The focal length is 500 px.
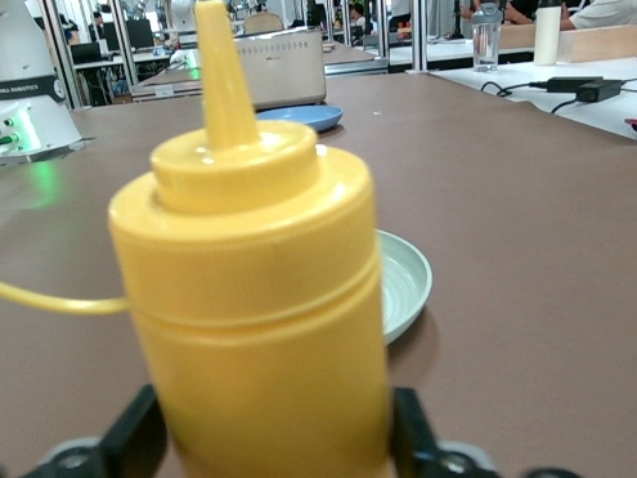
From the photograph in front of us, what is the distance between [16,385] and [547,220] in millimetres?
454

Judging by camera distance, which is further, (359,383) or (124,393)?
(124,393)

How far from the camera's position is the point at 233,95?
0.318ft

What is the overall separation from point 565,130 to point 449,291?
53.4 cm

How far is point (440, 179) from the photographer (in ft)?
2.018

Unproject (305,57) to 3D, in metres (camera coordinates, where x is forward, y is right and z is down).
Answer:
(1.206, -0.032, -0.444)

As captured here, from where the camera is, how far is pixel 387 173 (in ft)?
2.162

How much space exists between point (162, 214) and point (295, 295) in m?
0.031

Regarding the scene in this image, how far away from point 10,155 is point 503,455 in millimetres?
1043

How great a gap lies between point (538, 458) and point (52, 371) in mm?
299

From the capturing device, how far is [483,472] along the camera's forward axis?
0.110 metres

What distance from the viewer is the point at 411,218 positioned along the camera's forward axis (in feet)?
1.678

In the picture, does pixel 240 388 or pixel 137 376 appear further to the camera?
pixel 137 376

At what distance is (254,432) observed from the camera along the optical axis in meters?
0.109

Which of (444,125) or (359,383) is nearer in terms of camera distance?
(359,383)

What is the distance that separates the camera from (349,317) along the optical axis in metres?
0.104

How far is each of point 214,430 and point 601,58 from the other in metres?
1.811

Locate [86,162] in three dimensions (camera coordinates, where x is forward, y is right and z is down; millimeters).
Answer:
(898, -423, -139)

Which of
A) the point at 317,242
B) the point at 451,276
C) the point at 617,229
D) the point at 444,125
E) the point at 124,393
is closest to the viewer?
the point at 317,242

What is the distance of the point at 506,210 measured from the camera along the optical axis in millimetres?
504

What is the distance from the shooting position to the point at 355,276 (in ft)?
0.336

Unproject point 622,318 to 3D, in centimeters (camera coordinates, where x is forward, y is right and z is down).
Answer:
(32.1, 19.6, 5.1)

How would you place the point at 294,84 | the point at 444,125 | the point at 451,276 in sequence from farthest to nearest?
1. the point at 294,84
2. the point at 444,125
3. the point at 451,276
